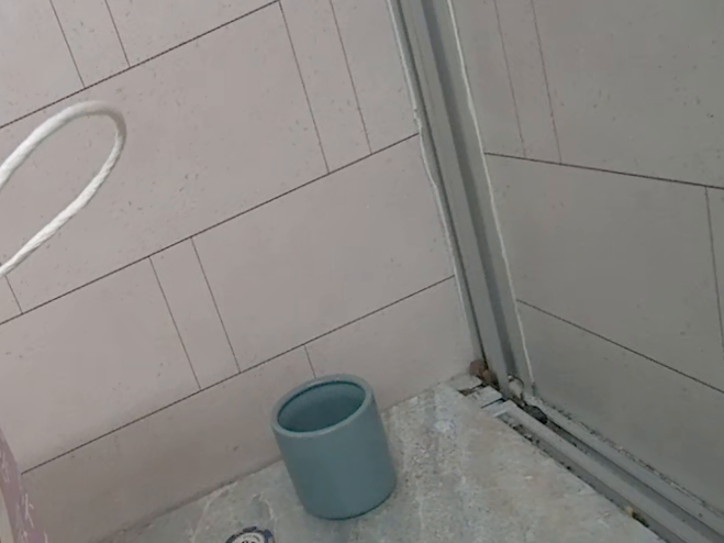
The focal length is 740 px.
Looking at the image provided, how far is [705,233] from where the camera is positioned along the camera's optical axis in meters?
0.476

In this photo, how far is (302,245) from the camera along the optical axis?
2.079ft

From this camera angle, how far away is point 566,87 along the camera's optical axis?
20.75 inches

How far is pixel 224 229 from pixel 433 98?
18.8 centimetres

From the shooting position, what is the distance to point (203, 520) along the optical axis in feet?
1.894

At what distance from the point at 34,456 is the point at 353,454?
27.2 cm

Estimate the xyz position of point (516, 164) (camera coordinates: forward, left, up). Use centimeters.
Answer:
(60.8, -10.4, 7.0)

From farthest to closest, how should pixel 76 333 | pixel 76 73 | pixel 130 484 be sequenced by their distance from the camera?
pixel 130 484 → pixel 76 333 → pixel 76 73

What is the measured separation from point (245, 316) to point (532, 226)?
23.0 centimetres

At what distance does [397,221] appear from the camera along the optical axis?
0.662m

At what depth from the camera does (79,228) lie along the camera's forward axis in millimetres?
554

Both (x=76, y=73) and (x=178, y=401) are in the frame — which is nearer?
(x=76, y=73)

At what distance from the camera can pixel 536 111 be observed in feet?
1.844

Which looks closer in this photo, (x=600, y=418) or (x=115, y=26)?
(x=115, y=26)

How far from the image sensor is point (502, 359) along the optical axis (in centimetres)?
70.1

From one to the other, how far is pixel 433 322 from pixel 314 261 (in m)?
0.126

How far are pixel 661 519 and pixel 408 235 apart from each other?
0.271m

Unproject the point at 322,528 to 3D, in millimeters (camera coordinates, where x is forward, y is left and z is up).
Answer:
(541, 32, -176)

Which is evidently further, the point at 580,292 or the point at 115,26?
the point at 580,292

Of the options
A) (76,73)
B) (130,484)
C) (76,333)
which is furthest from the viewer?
(130,484)

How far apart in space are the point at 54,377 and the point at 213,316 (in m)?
0.143

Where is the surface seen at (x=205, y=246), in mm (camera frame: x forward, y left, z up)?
(600, 130, 17)

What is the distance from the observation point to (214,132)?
0.582 metres
